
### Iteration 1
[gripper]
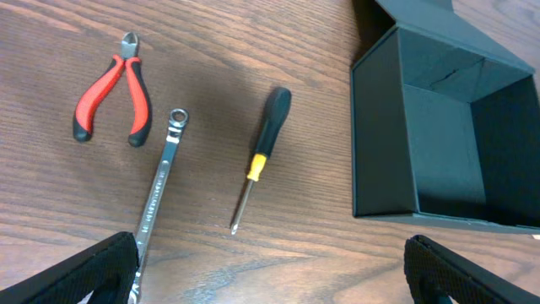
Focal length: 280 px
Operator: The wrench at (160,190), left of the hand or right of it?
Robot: Left!
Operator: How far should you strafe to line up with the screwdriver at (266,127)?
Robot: Something like 5 mm left.

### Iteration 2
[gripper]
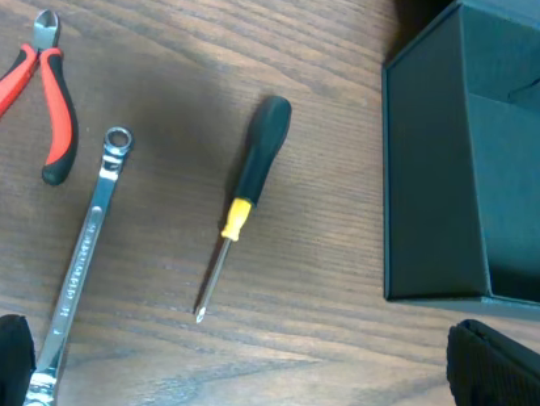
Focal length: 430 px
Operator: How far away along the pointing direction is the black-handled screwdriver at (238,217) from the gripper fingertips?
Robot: Around 148 mm forward.
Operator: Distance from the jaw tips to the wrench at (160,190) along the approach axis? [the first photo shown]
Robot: Estimated 118 mm.
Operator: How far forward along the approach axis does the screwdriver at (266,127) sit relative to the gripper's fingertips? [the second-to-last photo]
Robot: 176 mm ahead.
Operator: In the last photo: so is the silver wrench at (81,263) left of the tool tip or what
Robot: Yes.
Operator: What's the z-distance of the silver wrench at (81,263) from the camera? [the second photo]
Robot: The camera is 226 mm from the silver wrench at (81,263).
